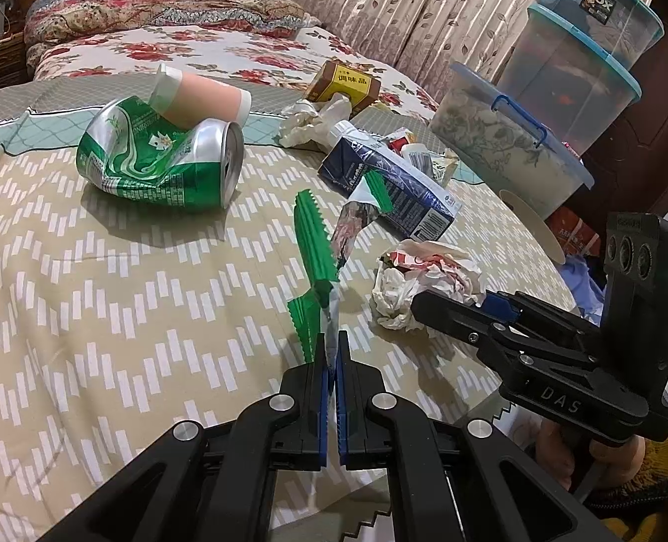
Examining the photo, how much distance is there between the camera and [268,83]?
62.0cm

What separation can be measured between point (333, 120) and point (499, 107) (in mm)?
568

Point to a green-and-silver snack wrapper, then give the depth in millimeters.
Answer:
(321, 255), 100 millimeters

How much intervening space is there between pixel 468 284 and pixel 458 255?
0.019 meters

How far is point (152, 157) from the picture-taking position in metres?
0.161

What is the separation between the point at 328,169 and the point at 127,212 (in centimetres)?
17.2

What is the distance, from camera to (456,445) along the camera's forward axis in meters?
0.067

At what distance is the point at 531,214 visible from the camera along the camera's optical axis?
0.627 meters

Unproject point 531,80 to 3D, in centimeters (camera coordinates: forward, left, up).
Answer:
(54.3, -50.7, 48.6)

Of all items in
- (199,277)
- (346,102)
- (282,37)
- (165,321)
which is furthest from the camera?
(282,37)

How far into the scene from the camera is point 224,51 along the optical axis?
734mm

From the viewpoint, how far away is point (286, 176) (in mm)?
249

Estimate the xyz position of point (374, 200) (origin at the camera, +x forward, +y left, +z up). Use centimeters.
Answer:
(14.4, -1.9, 3.4)

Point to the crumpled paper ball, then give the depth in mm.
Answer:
(425, 279), 164 mm

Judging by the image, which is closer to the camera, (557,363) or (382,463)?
(382,463)

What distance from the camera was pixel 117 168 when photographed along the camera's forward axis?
0.135 meters

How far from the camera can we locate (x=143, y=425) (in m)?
0.096

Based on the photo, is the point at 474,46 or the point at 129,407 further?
the point at 474,46

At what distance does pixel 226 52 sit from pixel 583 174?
3.469ft
